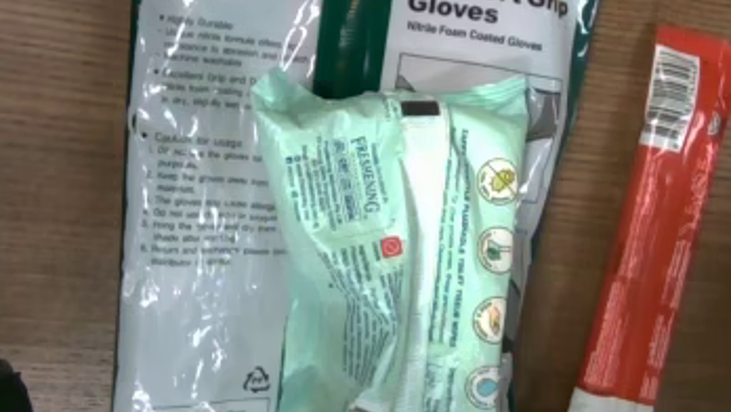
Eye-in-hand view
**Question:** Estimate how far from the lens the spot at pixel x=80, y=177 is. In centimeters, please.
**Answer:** Approximately 21.7cm.

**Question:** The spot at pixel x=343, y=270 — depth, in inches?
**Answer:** That's 7.0in.

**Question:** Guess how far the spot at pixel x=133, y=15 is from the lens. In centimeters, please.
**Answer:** It's 19.2cm away.

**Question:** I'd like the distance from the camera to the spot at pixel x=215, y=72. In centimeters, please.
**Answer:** About 19.3cm.

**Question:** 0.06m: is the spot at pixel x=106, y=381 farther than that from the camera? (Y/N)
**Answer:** Y.

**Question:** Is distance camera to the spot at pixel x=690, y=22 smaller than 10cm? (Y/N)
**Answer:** N.

